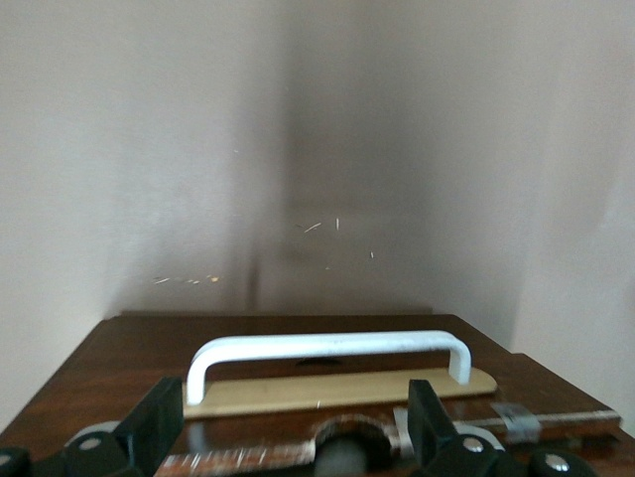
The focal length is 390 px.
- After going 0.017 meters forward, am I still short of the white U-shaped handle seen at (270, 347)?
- Yes.
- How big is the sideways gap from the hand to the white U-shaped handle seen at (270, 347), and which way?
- 0.017 meters left.
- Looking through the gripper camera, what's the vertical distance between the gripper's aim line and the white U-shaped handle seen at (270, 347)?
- 0.003 meters up.
